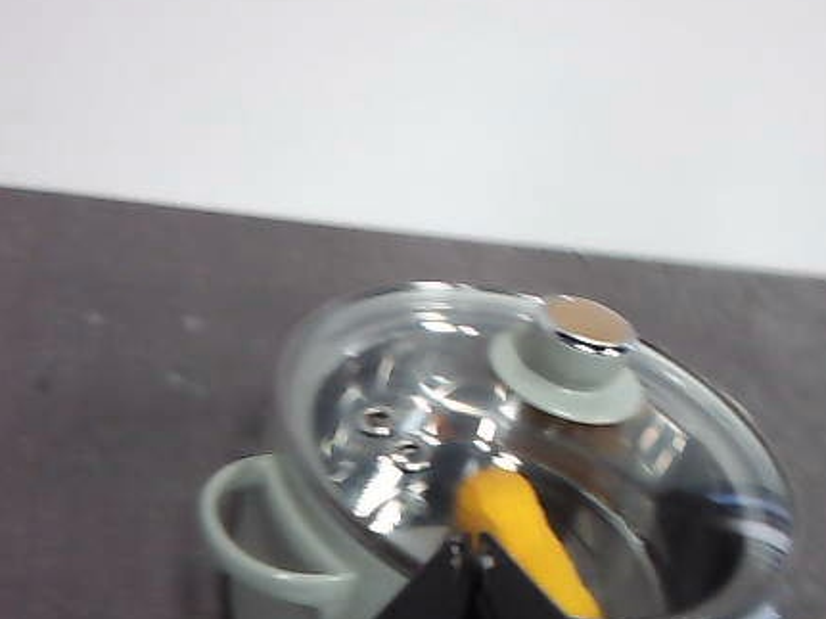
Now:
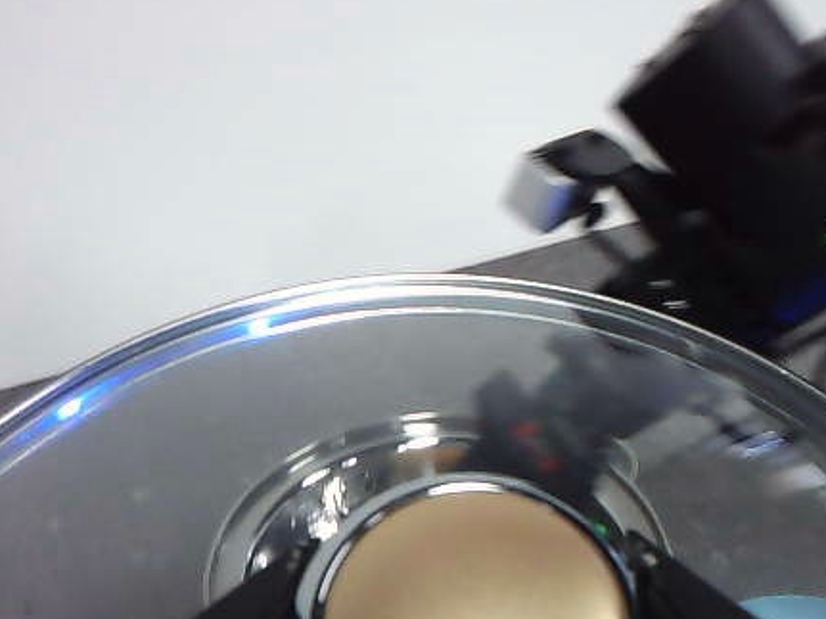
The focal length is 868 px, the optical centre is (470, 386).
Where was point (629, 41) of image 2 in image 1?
[815, 65]
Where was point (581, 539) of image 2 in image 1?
moved
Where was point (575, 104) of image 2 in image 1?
[739, 110]
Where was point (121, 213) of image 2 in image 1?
[265, 40]
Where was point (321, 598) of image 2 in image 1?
moved
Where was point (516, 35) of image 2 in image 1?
[711, 14]
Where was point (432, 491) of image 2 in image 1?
moved
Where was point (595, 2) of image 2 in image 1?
[798, 12]
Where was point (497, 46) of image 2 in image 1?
[689, 18]
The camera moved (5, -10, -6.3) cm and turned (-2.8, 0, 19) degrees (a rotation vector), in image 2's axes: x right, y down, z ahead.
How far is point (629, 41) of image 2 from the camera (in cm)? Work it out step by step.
Same point in image 1: (815, 65)
Lens distortion: small
With the camera's turn undone = (815, 65) rotated by (2.8, 0, -19) degrees = (690, -81)
Disparity in y = -81 - 41 = -122 px
Pixels from centre = -81 - 386 = -467 px
Depth = (focal length * move down - pixels from centre * move ahead) / disparity = (868 * (-10) - (-467) * (-6.3)) / (-122) = (-8680 - 2942.1) / (-122) = -11622.1 / (-122) = 95.3 cm
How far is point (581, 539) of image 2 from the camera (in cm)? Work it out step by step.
Same point in image 1: it moved, so can't triangulate
Depth by eye: about 10.7 cm
